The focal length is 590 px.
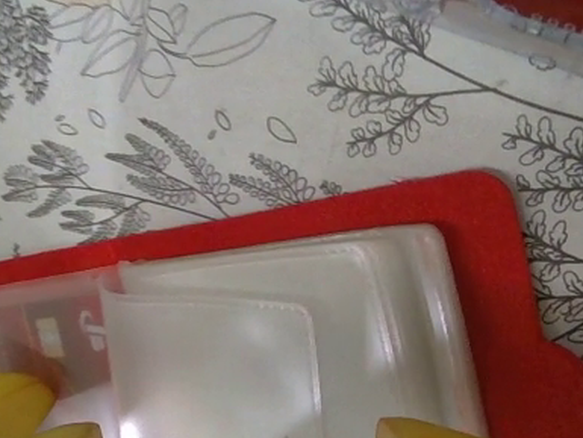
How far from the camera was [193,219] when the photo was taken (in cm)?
12.7

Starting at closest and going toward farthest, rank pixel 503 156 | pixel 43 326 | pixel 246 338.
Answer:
pixel 503 156 → pixel 246 338 → pixel 43 326

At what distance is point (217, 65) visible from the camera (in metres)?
0.117

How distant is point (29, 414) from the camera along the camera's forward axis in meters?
0.148

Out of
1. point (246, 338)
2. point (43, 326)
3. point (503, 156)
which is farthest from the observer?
point (43, 326)

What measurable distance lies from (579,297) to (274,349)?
2.12 inches

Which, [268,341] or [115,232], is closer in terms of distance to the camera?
[268,341]

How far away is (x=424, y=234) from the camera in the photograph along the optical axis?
4.00 inches

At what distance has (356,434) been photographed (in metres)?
0.111

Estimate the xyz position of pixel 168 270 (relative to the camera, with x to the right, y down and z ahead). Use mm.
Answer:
(-27, 11, 127)

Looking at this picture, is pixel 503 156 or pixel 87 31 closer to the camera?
pixel 503 156

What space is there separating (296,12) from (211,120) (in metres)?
0.027

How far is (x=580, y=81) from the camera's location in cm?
9.1

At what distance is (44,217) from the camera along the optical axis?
0.487 ft

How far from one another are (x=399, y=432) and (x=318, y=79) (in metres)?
0.061

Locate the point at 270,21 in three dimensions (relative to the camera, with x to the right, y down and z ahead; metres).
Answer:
(-0.004, -0.037, 0.110)

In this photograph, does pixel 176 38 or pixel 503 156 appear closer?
pixel 503 156

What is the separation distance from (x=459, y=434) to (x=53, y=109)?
11.3cm

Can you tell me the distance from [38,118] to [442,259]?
0.102 m

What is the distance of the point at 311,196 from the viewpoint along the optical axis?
114 millimetres

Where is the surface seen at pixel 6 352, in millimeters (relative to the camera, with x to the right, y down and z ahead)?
(-81, 38, 160)

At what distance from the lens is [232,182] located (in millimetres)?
121
